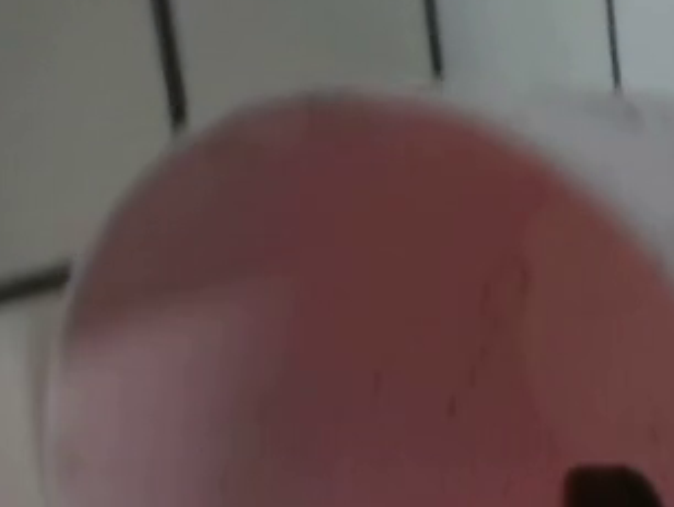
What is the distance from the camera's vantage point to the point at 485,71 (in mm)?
260

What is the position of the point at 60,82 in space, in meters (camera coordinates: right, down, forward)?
(-0.038, -0.024, 0.187)

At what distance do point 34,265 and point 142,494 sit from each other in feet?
0.11

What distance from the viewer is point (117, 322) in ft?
0.60

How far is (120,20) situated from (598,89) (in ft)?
0.42

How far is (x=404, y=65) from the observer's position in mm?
242

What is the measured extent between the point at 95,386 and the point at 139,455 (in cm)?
1.1

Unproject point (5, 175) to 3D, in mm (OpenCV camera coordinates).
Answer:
(-44, -10, 180)

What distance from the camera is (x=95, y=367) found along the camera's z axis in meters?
0.18

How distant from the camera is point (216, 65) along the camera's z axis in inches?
8.20

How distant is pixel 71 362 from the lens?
0.18 meters

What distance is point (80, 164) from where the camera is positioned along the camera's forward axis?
0.617 ft

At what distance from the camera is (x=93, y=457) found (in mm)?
181

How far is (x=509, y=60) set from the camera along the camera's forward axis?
0.27 metres

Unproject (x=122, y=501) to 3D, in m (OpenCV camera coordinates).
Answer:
(-0.029, 0.033, 0.181)
